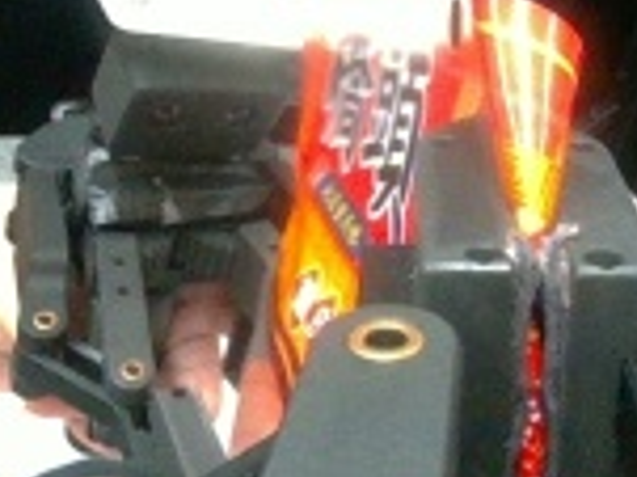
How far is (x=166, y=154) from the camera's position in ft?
0.84

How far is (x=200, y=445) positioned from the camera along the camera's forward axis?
0.613ft

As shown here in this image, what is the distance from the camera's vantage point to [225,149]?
0.863 ft

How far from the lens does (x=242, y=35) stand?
0.24m

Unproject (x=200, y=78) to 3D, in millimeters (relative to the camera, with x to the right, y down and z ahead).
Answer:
(-30, -41, 236)

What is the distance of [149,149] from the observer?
254 mm

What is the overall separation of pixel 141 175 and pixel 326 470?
0.20 meters

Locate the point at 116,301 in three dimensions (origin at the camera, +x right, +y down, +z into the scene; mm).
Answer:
(-45, 14, 215)

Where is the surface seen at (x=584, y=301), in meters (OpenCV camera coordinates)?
(0.023, 0.005, 0.077)

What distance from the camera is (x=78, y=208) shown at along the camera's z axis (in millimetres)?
247

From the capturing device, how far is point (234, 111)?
0.25 meters

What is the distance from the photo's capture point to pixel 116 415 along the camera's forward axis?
0.20m

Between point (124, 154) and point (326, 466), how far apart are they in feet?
0.67

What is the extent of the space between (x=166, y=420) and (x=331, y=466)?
13.7 centimetres

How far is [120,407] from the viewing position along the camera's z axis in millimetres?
199
